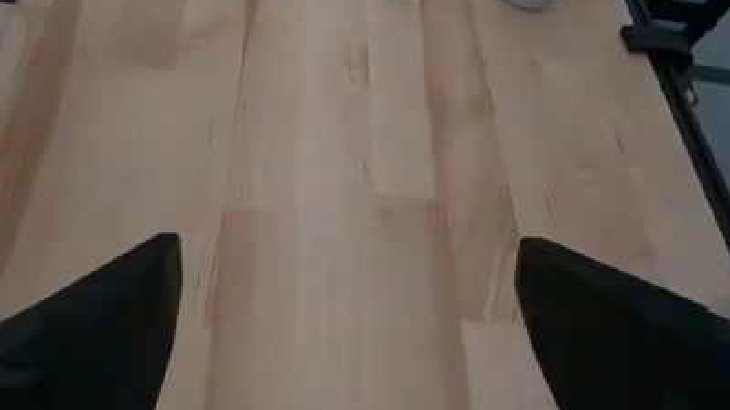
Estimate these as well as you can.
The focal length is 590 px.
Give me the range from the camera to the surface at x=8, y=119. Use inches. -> 13.4
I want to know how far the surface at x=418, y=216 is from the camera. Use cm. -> 37.5
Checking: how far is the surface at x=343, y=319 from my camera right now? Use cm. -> 33.0
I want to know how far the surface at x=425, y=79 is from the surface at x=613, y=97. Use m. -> 0.152
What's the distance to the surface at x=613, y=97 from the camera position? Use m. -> 0.471
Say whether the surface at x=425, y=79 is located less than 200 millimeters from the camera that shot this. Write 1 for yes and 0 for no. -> 0
